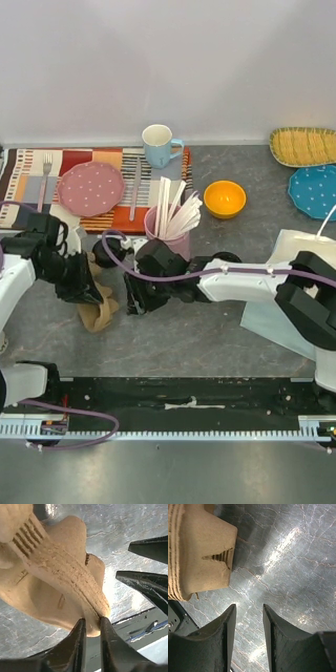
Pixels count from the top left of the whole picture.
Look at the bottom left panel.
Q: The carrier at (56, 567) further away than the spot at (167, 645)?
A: No.
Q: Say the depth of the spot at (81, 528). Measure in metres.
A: 0.146 metres.
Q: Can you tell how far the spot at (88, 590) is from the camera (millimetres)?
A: 132 millimetres.
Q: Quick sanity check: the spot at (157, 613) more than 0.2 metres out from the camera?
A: Yes.
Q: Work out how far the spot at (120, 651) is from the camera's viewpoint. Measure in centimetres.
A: 8.6 centimetres.
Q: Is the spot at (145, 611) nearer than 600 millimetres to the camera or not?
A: Yes.
